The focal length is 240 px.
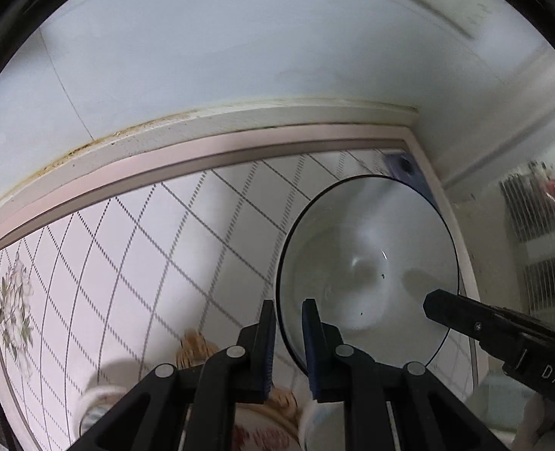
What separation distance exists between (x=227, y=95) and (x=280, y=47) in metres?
0.091

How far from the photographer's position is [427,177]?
35.4cm

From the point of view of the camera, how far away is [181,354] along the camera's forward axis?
0.209 meters

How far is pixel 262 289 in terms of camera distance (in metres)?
0.249

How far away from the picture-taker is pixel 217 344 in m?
0.221

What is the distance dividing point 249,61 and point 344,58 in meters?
0.117

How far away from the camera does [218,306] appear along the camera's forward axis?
0.234 meters

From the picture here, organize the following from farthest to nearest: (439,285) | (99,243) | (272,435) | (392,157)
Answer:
(392,157)
(99,243)
(272,435)
(439,285)

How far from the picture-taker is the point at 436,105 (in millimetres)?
333

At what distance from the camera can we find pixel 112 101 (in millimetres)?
186

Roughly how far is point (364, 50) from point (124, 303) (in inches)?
16.31

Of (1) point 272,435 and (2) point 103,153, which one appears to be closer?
(1) point 272,435

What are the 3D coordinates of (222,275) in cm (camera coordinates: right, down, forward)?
(-6.0, 5.4, 24.5)

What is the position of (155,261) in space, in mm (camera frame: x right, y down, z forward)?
(-137, 38, 234)

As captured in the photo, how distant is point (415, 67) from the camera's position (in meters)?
0.247

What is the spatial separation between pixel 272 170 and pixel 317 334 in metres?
0.243

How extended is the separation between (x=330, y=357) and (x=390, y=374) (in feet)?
0.070

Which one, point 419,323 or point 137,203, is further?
point 137,203

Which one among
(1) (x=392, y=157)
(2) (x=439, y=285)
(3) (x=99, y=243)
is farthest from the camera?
(1) (x=392, y=157)

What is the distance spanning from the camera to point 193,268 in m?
0.241

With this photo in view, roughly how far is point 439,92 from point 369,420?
0.483 m

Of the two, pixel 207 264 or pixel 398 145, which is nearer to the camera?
pixel 207 264

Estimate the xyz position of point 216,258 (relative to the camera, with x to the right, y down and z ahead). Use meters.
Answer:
(-0.068, 0.035, 0.249)
